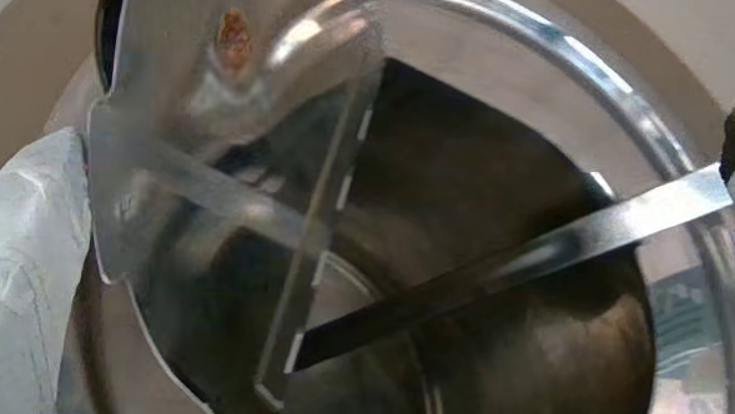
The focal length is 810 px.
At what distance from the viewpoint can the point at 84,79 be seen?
217 millimetres

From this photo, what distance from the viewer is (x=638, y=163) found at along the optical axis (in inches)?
11.25

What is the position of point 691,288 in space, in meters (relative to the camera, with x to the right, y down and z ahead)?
(0.111, 0.028, 0.276)

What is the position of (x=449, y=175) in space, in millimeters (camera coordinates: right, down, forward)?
(28, -11, 275)

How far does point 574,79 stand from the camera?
28.6 cm

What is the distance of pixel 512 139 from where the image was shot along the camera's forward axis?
27.0cm

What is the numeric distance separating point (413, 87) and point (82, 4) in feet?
0.345

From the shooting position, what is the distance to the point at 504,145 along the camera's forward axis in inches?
10.63

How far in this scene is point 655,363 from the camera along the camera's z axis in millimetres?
261

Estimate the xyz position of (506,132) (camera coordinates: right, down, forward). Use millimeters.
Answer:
(46, -25, 270)

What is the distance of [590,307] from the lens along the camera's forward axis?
0.268 m

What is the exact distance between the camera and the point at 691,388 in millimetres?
264

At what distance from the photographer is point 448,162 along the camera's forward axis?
10.75 inches

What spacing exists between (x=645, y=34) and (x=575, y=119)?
0.062 m
